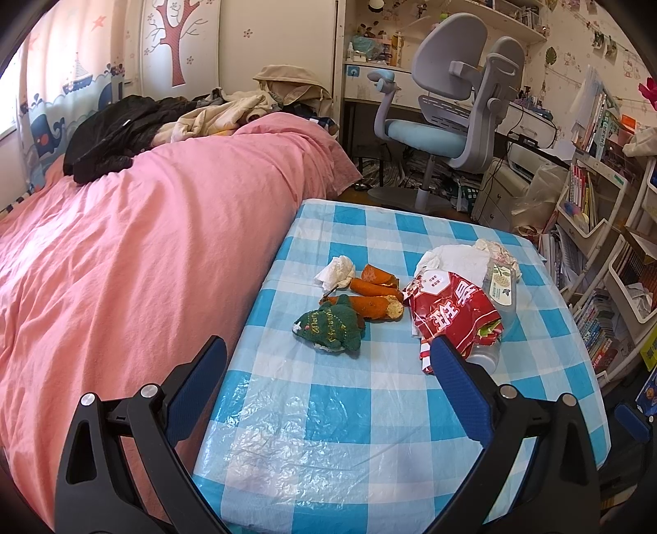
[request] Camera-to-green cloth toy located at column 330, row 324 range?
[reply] 239 millimeters.
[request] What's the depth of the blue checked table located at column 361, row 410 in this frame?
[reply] 196 millimeters.
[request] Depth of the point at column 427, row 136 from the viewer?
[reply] 629 millimeters.
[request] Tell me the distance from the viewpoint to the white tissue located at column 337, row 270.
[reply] 312 millimeters.
